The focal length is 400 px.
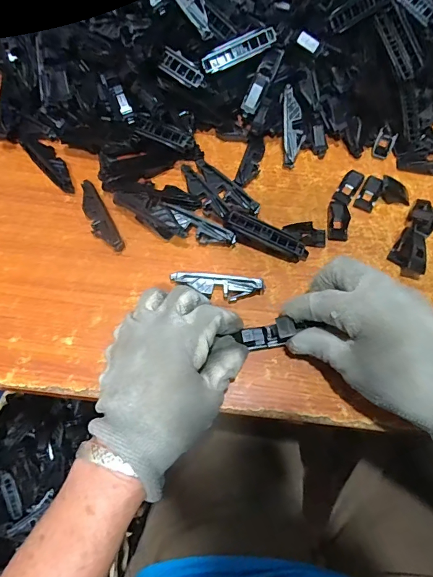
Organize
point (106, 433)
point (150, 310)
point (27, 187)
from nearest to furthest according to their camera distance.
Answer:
1. point (106, 433)
2. point (150, 310)
3. point (27, 187)

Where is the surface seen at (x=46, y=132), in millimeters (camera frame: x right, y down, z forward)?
(-175, -160, 414)

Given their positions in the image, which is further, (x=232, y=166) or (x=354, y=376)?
(x=232, y=166)

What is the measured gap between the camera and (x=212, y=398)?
28.8 centimetres

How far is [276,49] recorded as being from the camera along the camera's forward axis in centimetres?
40.7

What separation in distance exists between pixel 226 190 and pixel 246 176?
0.094 feet

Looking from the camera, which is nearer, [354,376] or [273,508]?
[354,376]

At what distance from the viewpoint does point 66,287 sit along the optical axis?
1.184 feet

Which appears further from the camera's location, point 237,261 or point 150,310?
point 237,261

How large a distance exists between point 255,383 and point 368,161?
0.867 feet

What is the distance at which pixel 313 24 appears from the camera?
40.0 centimetres

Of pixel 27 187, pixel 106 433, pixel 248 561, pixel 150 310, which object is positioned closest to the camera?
pixel 106 433

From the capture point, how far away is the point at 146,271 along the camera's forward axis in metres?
0.370

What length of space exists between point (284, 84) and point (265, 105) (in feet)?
0.117

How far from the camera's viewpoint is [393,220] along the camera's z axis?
15.65 inches

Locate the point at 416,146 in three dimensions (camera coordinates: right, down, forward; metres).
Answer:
(0.207, -0.147, 0.416)

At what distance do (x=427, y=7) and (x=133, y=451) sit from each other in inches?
19.66

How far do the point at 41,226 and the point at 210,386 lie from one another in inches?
9.02

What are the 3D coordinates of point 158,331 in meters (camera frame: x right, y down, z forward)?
(-0.041, 0.030, 0.281)

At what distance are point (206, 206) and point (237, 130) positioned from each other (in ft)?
0.313

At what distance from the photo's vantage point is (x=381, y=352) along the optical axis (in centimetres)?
26.4

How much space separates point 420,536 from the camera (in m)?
0.390

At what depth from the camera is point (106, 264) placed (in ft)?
1.211
